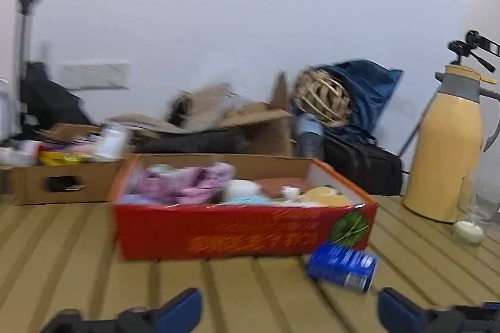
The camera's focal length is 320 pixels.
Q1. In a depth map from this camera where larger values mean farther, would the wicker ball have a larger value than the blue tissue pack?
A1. Yes

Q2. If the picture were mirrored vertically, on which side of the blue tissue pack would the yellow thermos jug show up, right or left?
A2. Right

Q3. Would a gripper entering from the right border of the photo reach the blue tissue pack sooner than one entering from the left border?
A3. Yes

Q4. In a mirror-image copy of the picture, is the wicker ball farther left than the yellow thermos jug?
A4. No

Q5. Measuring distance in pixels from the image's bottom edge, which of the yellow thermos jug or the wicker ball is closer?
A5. The yellow thermos jug

